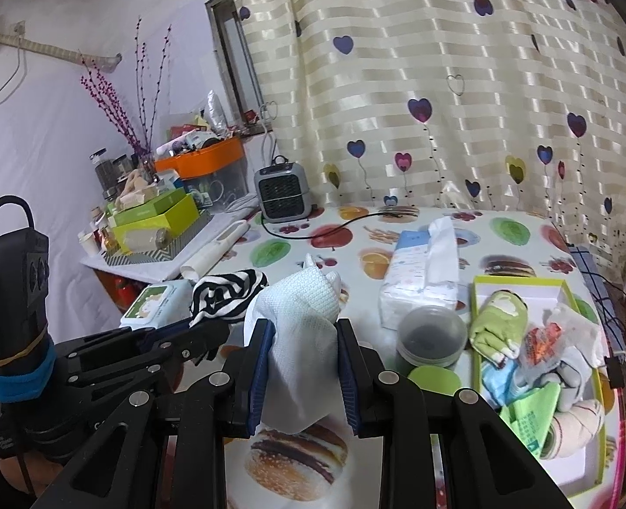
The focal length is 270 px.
**Question:** depth from camera for the lidded dark jar @ (x=431, y=338)
Give it in inches.
**Answer:** Roughly 8.7 inches.

**Question:** How far into the scene is the green sock @ (x=498, y=320), counting from the camera in inches?
**Answer:** Its depth is about 8.2 inches.

**Question:** Estimate how far from the lens the green-rimmed box @ (x=520, y=280) is. Give it in inches.
**Answer:** Its depth is about 11.0 inches.

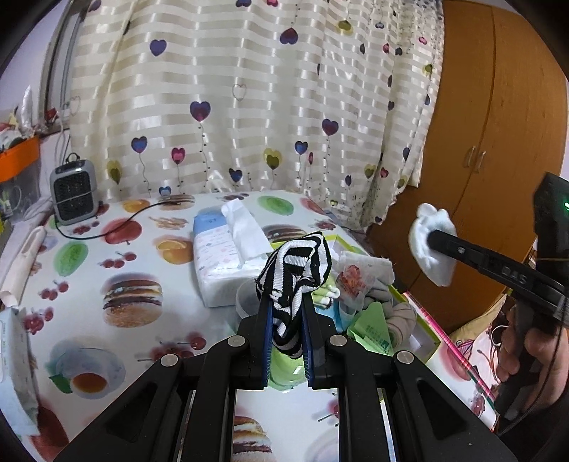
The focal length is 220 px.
**Question:** depth from camera for pixel (x=373, y=171)
Give it in inches.
**Answer:** Roughly 36.6 inches.

**Question:** How far into the scene is the heart-print curtain @ (x=249, y=100), counting from the camera in inches?
**Answer:** Its depth is about 20.9 inches.

**Question:** Estimate how far from the lens pixel (x=409, y=321) is. Give it in inches.
**Answer:** Its depth is about 9.7 inches.

